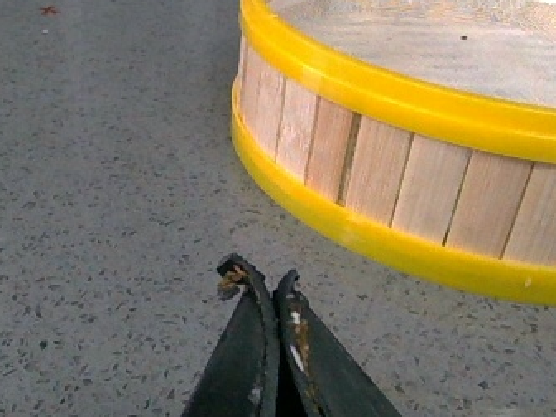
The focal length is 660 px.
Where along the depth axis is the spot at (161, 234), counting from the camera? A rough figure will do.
0.24 m
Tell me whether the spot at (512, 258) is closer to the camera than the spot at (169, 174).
yes
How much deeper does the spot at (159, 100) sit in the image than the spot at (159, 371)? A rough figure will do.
0.14 m
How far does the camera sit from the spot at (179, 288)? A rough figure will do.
0.22 m
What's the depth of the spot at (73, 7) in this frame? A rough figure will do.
0.44 m
